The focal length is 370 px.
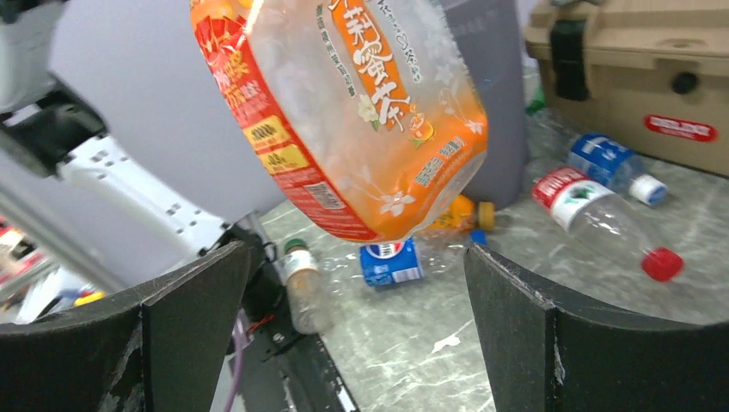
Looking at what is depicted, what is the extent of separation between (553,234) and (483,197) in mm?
103

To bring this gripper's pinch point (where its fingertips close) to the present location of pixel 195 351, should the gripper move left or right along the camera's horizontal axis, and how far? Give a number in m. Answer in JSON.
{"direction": "left", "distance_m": 0.044}

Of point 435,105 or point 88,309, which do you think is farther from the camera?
point 435,105

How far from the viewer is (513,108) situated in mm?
466

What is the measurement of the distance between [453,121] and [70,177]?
18.31 inches

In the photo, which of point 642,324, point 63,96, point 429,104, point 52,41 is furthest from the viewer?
point 63,96

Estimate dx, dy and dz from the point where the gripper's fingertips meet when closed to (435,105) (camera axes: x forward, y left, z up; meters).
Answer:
(0.030, -0.037, 0.066)

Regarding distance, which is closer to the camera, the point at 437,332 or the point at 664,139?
the point at 437,332

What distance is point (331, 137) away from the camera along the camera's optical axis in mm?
145

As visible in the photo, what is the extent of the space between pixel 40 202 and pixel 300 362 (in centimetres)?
53.1

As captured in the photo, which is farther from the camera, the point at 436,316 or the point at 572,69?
the point at 572,69

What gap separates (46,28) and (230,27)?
0.326 m

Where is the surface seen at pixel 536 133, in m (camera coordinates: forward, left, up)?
(0.576, -0.255, 0.110)

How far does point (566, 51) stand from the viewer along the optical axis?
0.485 meters

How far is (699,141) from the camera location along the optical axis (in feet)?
1.445

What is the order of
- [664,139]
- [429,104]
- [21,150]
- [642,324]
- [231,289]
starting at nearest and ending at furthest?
[642,324] → [231,289] → [429,104] → [21,150] → [664,139]

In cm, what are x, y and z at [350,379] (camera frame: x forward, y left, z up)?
(44.1, 2.5, -20.9)

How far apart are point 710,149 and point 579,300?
1.657ft

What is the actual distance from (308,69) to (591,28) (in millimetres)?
457

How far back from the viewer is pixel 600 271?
424 millimetres

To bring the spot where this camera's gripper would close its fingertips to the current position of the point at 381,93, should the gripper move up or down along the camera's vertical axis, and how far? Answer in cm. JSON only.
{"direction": "up", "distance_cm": 6.6}

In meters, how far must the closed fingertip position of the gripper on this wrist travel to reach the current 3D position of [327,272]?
0.459

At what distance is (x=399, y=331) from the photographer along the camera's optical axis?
465 millimetres

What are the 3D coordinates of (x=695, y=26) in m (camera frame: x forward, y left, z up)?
(0.376, -0.330, 0.182)

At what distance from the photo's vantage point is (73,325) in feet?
0.219

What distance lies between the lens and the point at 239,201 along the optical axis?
80.2 centimetres

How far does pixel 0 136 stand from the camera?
0.396m
